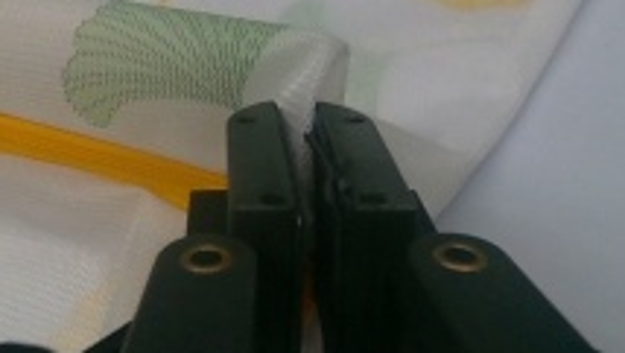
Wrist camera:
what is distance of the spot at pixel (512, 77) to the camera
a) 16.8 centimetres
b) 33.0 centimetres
a)

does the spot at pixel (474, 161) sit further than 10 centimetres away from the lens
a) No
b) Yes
b)

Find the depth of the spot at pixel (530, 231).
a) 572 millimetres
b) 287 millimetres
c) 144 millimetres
c)

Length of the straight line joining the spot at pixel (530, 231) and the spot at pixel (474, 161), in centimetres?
1.9 centimetres

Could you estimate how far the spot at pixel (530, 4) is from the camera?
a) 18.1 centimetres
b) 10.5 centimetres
a)

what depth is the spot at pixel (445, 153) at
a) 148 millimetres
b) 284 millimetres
a)

